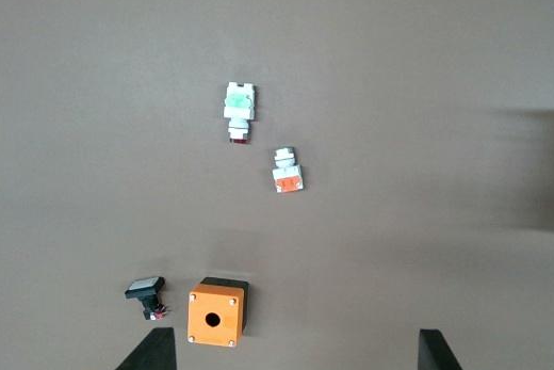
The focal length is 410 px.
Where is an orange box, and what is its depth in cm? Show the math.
Pixel: (215, 311)
Edge pixels: (188, 309), (245, 315)
Apparent size = sqrt((245 - 188)^2 + (315 - 309)^2) = 57 px
True size ≈ 8.0 cm
Depth = focal length * true size / apparent size = 410 * 8.0 / 57 = 57.5 cm
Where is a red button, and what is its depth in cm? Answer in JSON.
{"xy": [240, 110], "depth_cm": 57.2}
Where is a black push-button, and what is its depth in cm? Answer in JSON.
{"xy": [145, 293], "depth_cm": 61.7}
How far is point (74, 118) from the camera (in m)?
0.61
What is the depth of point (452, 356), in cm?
12.9
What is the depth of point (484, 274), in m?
0.62
